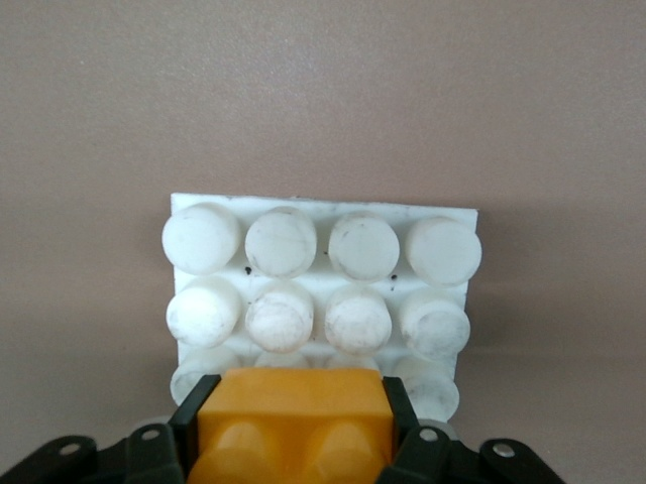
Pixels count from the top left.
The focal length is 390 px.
The segment joining the yellow block seen at x=293, y=429 and pixel x=381, y=162 has a length of 106 millimeters.
The camera sees the yellow block seen at x=293, y=429 at a depth of 121 millimeters.
When pixel x=111, y=51 and pixel x=160, y=433 are compared by camera distance, the farther is pixel x=111, y=51.
In camera coordinates, pixel x=381, y=162 has a depth of 162 millimeters.
In camera coordinates, pixel x=583, y=255 has a depth of 171 millimeters.
